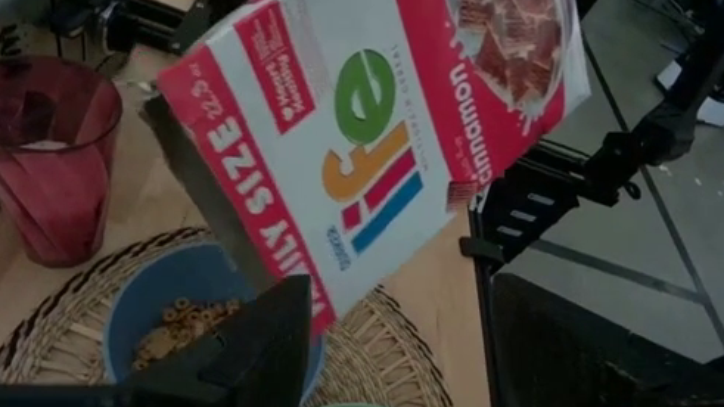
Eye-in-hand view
Any blue bowl in view? (yes/no) yes
quick check: the spot at <398, 384> or the spot at <478, 288> closer to cam? spot at <398, 384>
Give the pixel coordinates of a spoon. no spoon in view
